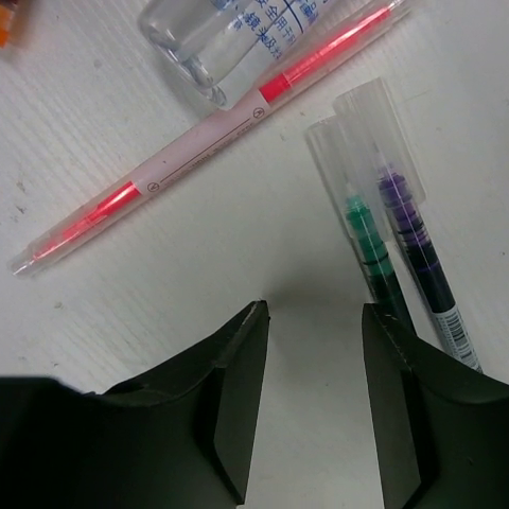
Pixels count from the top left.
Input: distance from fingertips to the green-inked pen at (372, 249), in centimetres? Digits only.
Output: 3.0
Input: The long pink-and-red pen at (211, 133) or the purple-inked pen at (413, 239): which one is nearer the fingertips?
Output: purple-inked pen
